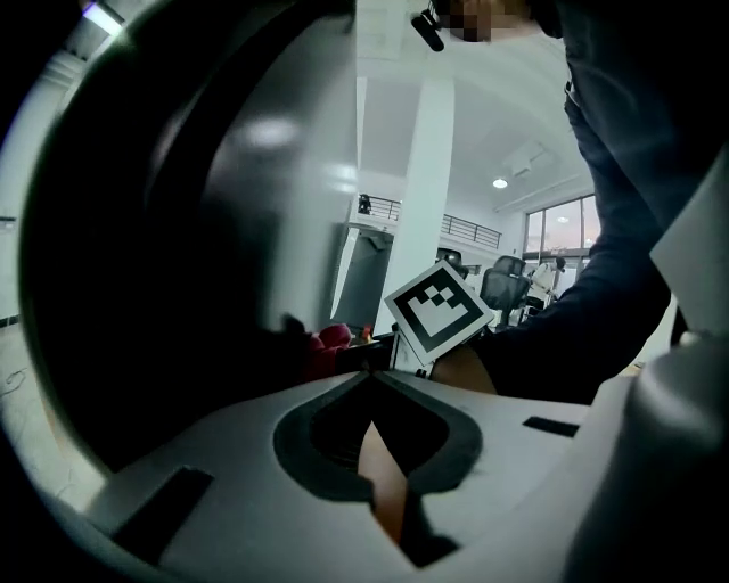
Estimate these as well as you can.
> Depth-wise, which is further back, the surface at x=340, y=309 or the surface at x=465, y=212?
surface at x=465, y=212
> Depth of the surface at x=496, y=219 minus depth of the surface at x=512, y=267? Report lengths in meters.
5.00
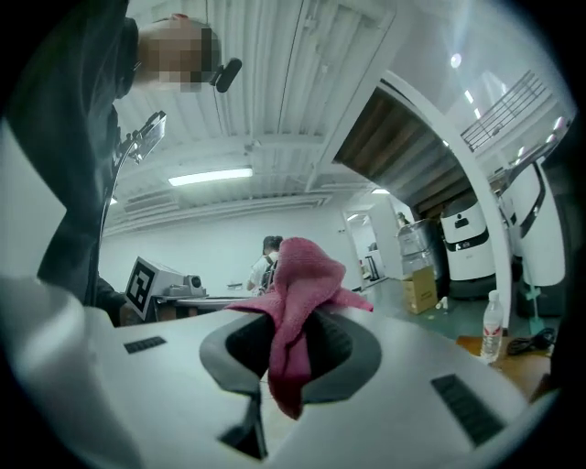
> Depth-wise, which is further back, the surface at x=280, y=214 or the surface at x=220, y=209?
surface at x=280, y=214
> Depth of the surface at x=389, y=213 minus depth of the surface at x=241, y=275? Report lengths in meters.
0.48
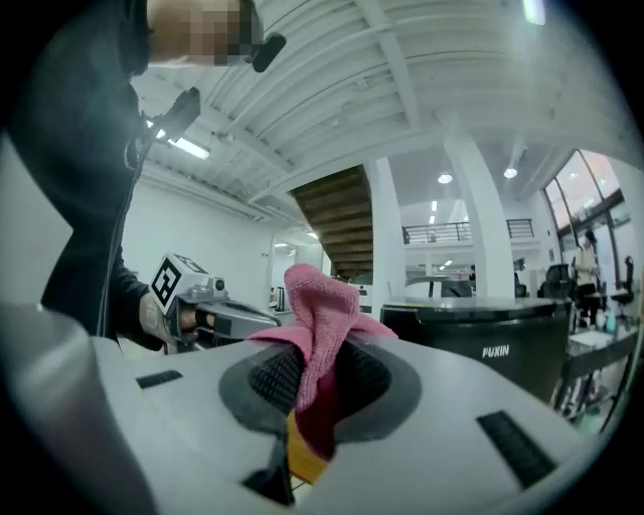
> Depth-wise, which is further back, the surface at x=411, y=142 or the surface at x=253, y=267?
surface at x=253, y=267
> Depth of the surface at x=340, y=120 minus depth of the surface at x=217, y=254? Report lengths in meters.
-1.35
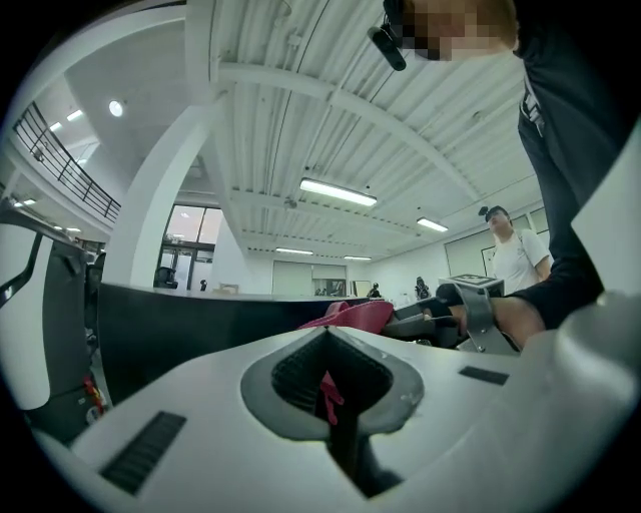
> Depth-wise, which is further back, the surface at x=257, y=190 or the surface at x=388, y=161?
surface at x=257, y=190
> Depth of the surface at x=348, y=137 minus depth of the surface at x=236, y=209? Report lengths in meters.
-1.34
